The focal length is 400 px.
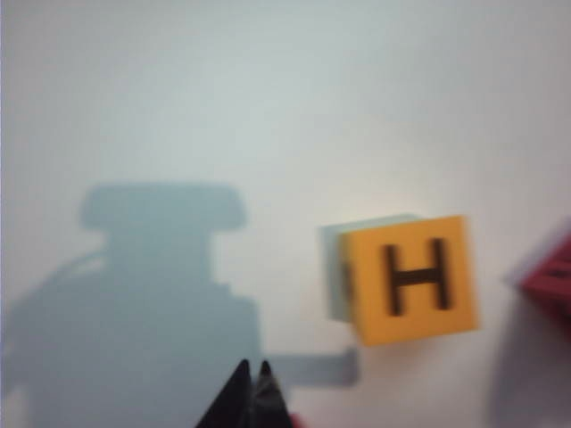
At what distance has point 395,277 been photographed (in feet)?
0.567

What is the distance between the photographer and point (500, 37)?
0.739ft

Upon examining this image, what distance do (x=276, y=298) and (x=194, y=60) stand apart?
14.3 centimetres

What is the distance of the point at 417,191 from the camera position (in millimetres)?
224

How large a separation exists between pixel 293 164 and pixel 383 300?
9.3cm

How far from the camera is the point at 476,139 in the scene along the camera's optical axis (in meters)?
0.224

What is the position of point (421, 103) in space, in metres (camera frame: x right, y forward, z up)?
(0.071, 0.226, 0.062)

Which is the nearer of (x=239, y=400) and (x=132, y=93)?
(x=239, y=400)

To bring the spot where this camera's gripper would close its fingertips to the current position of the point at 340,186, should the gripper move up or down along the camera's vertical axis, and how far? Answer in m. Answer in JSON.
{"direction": "up", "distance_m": 0.054}

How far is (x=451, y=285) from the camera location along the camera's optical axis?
0.565 feet

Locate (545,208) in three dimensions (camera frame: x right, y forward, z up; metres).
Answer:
(0.137, 0.221, 0.004)

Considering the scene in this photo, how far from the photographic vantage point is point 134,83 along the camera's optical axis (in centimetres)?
23.3

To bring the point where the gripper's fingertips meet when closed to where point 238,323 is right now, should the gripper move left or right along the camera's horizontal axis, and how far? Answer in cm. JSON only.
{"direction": "left", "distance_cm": 2.1}

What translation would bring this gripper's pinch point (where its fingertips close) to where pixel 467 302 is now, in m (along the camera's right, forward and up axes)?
(0.083, 0.077, 0.001)

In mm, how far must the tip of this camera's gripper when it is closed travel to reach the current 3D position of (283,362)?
134

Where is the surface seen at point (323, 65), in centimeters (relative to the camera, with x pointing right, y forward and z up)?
(1.7, 22.9, 8.5)

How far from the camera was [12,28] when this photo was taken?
239mm

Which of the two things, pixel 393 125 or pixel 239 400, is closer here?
pixel 239 400

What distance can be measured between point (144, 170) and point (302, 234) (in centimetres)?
9.7

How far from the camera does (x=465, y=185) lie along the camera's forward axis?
223mm

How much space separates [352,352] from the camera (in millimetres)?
221

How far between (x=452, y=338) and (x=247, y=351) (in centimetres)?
11.2

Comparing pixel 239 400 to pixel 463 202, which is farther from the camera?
pixel 463 202

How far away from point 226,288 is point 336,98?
123 millimetres

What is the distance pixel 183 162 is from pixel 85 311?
0.325 feet
